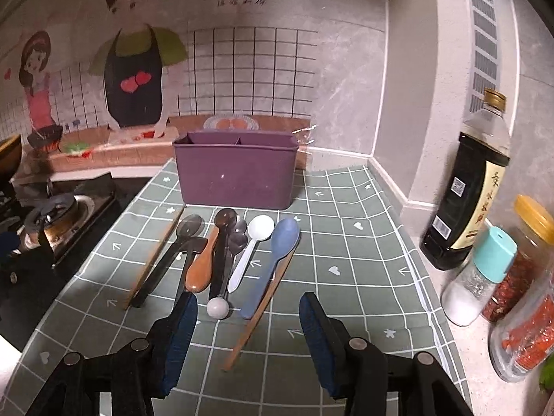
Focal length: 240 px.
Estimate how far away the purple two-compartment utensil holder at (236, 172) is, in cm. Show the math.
True size ≈ 18.0 cm
Edge pixels: (176, 164), (294, 171)
Size in pixels = sqrt((294 - 176)^2 + (171 - 164)^2) = 118 px
Distance from the camera = focal length * true size / size in pixels = 240 * 18.0 / 118 = 36.6 cm
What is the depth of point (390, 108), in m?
0.361
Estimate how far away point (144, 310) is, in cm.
23.2
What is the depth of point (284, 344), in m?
0.206
